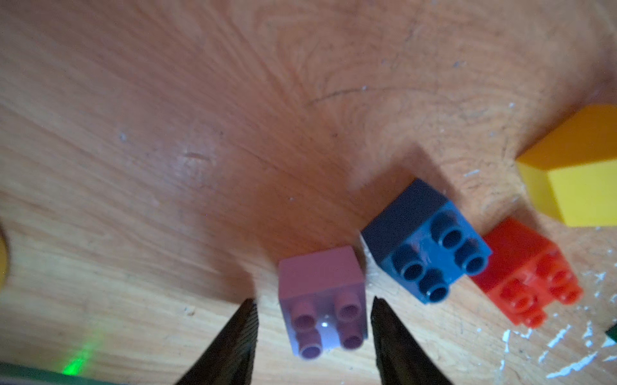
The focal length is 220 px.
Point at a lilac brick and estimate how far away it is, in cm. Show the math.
Pixel: (322, 299)
Opposite edges: (282, 313), (365, 294)
Size in the image = sqrt((365 - 282)^2 + (313 - 294)^2) = 85 px
Physical size: about 3.0 cm
Distance from the camera = focal length * physical size / size in the image = 220 * 3.0 / 85 = 7.8 cm
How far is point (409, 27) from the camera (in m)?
0.07
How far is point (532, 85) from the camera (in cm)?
7.7
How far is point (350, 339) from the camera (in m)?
0.08
